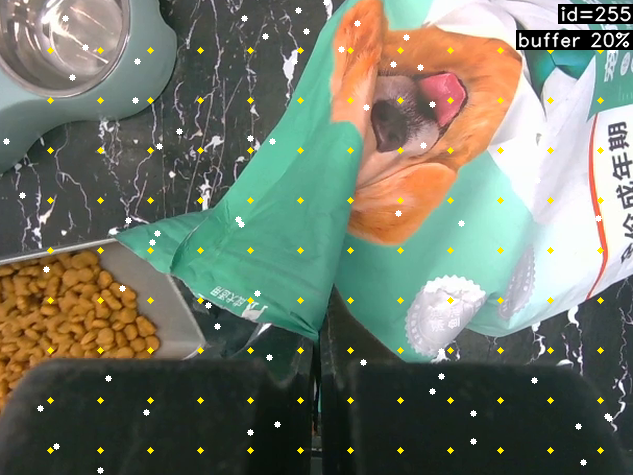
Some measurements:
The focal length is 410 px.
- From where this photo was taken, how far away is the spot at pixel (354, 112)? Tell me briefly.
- Approximately 128 mm.
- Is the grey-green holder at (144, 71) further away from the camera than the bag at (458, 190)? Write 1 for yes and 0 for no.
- 1
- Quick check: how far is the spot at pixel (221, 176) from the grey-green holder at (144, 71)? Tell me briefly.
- ~114 mm
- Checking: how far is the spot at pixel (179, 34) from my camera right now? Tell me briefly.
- 386 mm.
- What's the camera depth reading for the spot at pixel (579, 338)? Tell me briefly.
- 375 mm.
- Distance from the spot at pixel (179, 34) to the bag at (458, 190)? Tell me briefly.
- Approximately 346 mm.
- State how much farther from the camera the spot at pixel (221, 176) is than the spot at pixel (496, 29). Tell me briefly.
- 255 mm, approximately.
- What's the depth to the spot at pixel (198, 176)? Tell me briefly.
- 402 mm or so.
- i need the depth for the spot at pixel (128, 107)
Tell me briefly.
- The depth is 388 mm.
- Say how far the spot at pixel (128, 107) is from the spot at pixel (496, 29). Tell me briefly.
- Close to 347 mm.
